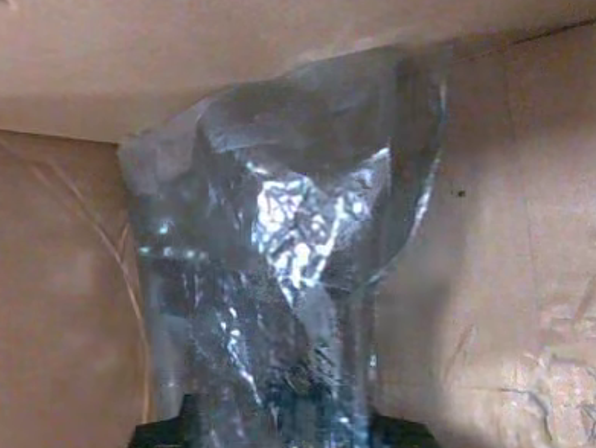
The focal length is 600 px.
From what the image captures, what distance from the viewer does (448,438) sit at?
21.6 cm

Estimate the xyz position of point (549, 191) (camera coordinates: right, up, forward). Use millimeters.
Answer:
(81, 11, 199)

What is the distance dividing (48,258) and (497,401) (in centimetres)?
18.5

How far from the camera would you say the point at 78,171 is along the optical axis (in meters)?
0.266

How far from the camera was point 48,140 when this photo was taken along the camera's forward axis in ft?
0.837

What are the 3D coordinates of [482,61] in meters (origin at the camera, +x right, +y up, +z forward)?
(0.064, 0.057, 0.211)

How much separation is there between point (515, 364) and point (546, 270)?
0.033m

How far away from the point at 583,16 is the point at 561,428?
128 mm

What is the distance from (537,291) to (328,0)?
0.115 metres

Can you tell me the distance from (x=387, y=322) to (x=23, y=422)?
150mm

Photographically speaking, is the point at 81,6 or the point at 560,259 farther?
the point at 560,259

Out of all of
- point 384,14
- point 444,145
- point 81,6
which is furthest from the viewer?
point 444,145

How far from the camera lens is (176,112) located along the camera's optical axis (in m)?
0.240

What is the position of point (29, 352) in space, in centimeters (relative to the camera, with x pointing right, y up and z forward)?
(-11.0, -5.3, 24.1)

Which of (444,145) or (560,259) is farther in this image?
(444,145)

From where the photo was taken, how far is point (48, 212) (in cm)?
25.3

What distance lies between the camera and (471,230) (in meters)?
0.214

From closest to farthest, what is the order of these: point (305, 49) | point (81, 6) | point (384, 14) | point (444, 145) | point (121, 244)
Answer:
1. point (81, 6)
2. point (384, 14)
3. point (305, 49)
4. point (444, 145)
5. point (121, 244)

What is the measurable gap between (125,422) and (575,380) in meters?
0.188

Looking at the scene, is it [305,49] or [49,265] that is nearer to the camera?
[305,49]

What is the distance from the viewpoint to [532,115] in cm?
20.2

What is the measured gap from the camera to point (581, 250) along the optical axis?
19.3 cm

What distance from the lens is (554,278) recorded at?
0.647 feet
